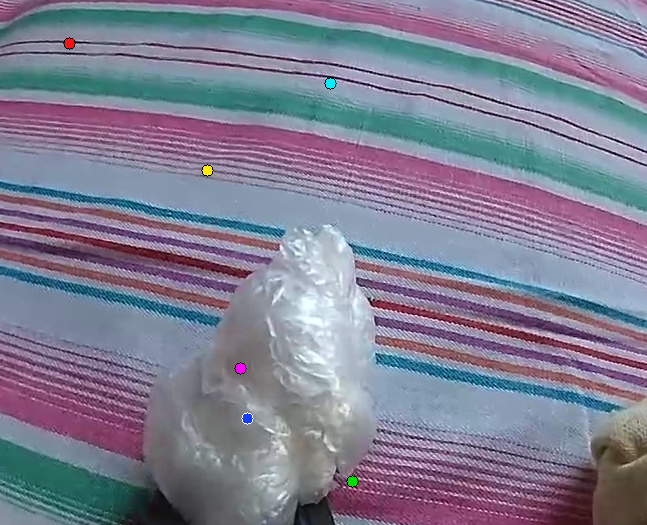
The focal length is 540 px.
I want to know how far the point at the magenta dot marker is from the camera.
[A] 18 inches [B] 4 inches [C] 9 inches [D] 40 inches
[B]
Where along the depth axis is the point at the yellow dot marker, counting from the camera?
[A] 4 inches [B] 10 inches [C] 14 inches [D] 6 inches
[D]
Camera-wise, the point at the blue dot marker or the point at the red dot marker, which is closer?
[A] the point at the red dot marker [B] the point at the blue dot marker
[B]
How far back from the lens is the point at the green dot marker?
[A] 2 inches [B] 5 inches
[B]
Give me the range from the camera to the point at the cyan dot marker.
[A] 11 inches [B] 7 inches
[B]
